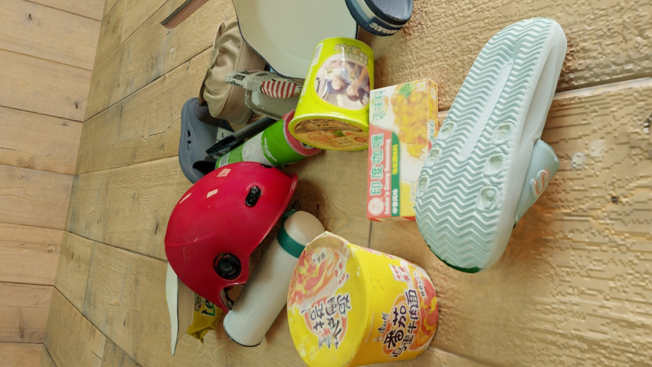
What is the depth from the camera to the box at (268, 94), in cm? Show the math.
Edges: (224, 79), (297, 102)
Physical size parallel to the image plane ≈ 12.2 cm
Size in the image = sqrt((297 - 224)^2 + (102 - 79)^2) = 77 px
Focal length ≈ 550 px
Distance = focal length * physical size / size in the image = 550 * 12.2 / 77 = 87.1 cm
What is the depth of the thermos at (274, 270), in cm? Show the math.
Edges: (313, 215), (235, 343)
Physical size parallel to the image plane ≈ 21.6 cm
Size in the image = sqrt((313 - 235)^2 + (343 - 215)^2) = 150 px
Distance = focal length * physical size / size in the image = 550 * 21.6 / 150 = 79.2 cm
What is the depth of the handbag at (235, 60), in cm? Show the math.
Edges: (236, 20), (209, 114)
Physical size parallel to the image plane ≈ 18.2 cm
Size in the image = sqrt((236 - 209)^2 + (114 - 20)^2) = 98 px
Distance = focal length * physical size / size in the image = 550 * 18.2 / 98 = 102.1 cm
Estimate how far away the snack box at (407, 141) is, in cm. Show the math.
Edges: (406, 82), (402, 219)
Physical size parallel to the image plane ≈ 15.6 cm
Size in the image = sqrt((406 - 402)^2 + (219 - 82)^2) = 137 px
Distance = focal length * physical size / size in the image = 550 * 15.6 / 137 = 62.6 cm
